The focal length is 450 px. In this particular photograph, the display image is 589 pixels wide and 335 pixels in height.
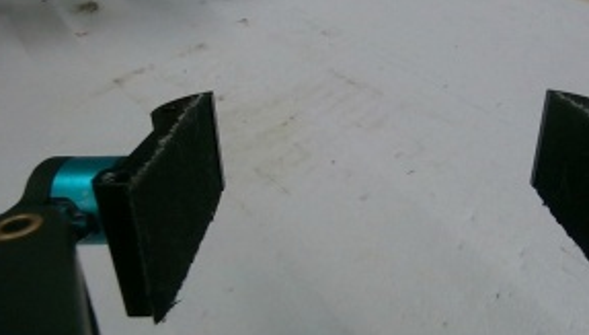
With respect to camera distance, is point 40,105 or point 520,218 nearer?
point 520,218

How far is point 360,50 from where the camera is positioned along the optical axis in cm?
34.0

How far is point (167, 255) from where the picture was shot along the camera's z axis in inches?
3.31

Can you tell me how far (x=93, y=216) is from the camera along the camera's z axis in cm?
8.3

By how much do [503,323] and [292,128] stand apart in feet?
0.527

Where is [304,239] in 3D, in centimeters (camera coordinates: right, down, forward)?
(0.6, 3.5, 22.0)

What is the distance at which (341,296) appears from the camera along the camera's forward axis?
7.75 inches

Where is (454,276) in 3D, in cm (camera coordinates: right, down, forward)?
(7.2, 4.9, 19.7)

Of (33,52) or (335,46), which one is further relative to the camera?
(33,52)

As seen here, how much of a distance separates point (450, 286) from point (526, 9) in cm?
29.1

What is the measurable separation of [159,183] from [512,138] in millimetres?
232

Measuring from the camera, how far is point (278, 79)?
32.0cm

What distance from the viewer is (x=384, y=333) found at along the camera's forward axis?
0.601 ft

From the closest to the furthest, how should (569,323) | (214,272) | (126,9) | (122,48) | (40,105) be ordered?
(569,323) < (214,272) < (40,105) < (122,48) < (126,9)

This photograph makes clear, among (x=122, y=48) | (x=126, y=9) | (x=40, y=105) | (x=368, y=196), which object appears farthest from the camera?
(x=126, y=9)

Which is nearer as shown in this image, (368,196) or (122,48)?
(368,196)

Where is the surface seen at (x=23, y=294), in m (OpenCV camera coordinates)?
(-0.032, 0.015, 0.058)

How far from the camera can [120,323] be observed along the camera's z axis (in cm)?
20.0

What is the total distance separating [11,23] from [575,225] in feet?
1.561

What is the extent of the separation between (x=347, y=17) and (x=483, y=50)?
0.393 ft

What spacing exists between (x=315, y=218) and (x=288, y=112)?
9.0 centimetres

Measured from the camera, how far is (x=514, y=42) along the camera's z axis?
1.082ft

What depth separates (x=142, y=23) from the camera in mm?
399
